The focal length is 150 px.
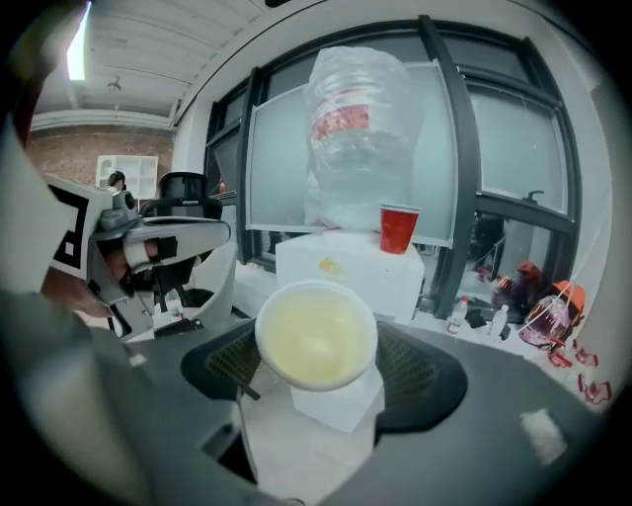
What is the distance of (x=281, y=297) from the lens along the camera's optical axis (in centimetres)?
8.8

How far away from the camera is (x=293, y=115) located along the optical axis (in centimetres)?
92.9

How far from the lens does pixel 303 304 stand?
91 mm

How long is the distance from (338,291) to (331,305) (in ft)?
0.035

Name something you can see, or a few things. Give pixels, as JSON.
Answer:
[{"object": "dispenser", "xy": [346, 272]}]

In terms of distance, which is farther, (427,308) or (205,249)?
(427,308)

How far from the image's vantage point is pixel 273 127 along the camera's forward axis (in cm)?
103.6

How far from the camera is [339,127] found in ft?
0.787

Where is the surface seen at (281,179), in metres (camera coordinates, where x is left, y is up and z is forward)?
(0.279, 0.553, 1.095)

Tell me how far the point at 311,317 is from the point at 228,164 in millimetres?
1878

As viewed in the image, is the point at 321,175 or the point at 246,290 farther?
the point at 246,290

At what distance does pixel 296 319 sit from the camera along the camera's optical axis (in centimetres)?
8.8

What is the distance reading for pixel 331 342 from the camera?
85 millimetres

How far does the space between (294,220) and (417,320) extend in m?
0.996

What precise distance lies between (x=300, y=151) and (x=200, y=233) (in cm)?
110.0

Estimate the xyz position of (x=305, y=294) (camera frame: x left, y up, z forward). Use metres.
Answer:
(0.007, -0.028, 0.091)

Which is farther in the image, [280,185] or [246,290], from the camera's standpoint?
[280,185]

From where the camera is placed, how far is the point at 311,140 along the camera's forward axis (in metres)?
0.302
